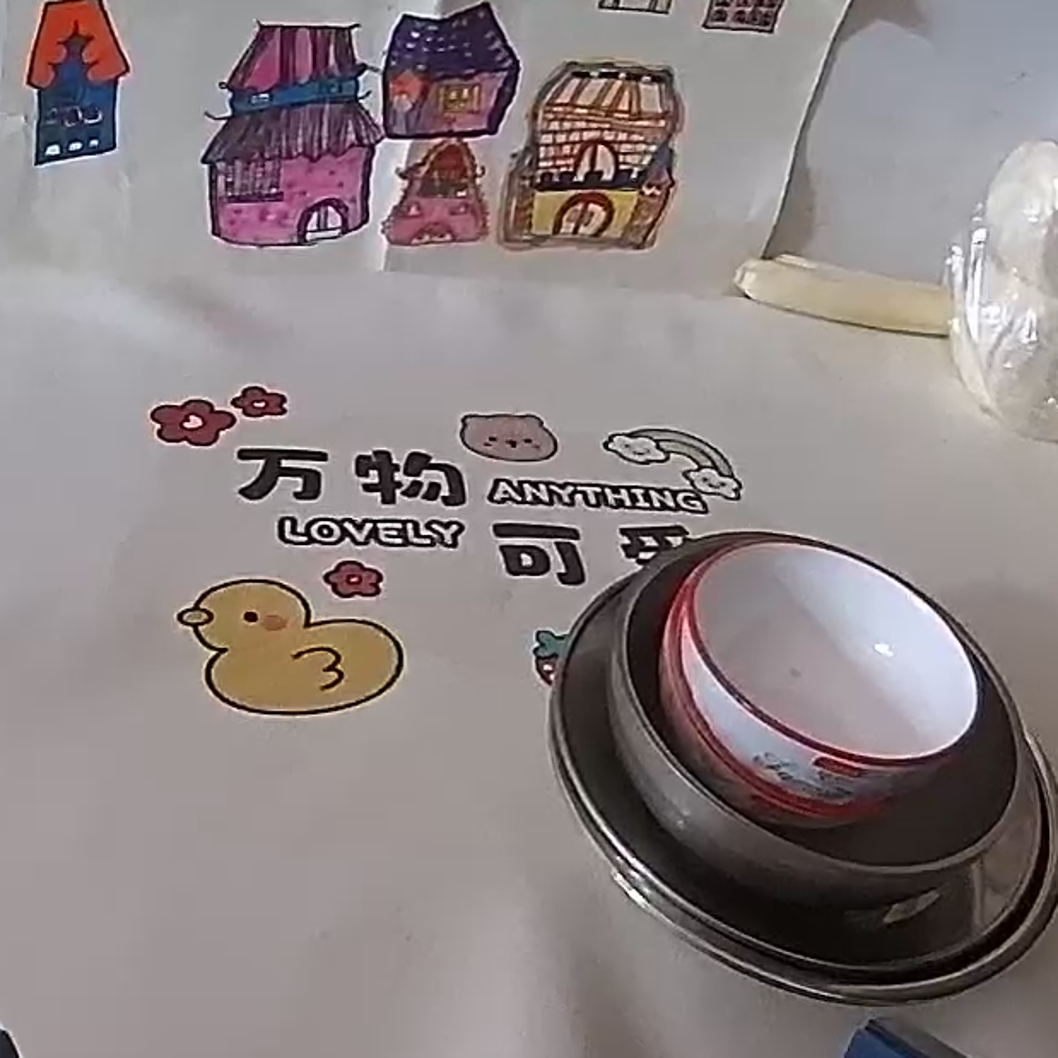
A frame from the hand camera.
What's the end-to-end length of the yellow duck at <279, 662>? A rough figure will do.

Approximately 7 centimeters.

